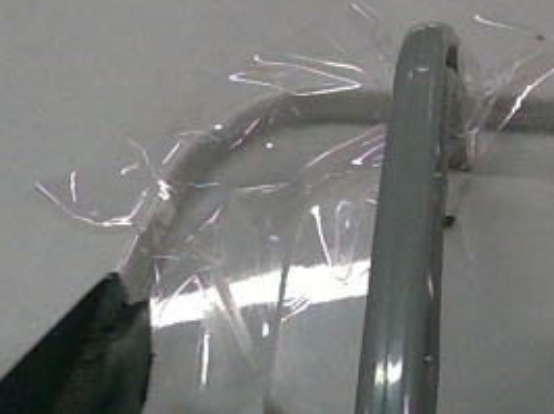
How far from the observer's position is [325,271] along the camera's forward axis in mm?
123

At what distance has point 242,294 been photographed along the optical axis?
12.3cm

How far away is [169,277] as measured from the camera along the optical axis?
0.125 metres

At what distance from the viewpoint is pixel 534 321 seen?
0.381ft

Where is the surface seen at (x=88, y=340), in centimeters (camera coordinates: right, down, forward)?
(-1.9, 1.3, 8.6)

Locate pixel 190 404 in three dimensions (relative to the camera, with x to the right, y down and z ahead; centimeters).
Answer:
(-1.1, 2.6, 11.5)

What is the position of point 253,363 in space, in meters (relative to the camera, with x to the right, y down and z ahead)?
(-0.003, 0.021, 0.117)

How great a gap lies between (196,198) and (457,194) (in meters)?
0.040

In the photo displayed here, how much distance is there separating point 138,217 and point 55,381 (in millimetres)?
53

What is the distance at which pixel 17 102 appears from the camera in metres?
0.146

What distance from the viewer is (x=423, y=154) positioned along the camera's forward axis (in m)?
0.102

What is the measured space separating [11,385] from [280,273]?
0.050 metres

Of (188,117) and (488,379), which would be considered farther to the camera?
(188,117)

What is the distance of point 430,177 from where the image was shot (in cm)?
9.9

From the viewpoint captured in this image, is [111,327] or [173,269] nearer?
[111,327]

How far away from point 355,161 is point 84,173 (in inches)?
1.71

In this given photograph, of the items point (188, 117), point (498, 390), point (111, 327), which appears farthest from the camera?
point (188, 117)

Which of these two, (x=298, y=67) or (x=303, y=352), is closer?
(x=303, y=352)

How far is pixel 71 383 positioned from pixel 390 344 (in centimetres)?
3.1

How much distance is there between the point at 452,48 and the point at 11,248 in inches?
2.95

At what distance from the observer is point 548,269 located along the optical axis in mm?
120

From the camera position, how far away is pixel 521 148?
0.129 meters

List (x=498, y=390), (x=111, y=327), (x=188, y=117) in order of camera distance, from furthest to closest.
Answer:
(x=188, y=117) → (x=498, y=390) → (x=111, y=327)
